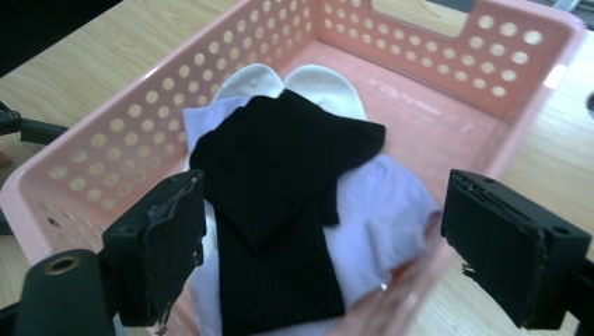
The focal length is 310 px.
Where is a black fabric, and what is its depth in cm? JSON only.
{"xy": [273, 157], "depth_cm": 20.9}
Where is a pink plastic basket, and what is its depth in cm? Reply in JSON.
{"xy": [454, 91], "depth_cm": 25.6}
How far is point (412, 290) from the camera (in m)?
0.119
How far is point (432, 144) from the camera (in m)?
0.241
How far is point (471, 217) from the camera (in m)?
0.082
